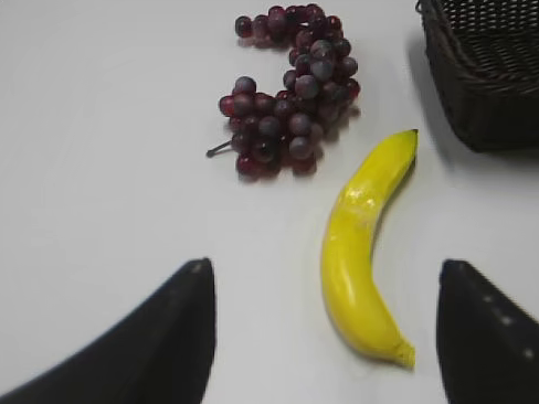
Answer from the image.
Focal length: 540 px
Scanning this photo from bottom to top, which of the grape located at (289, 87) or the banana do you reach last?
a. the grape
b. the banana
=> a
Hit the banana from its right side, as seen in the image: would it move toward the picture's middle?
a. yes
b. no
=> a
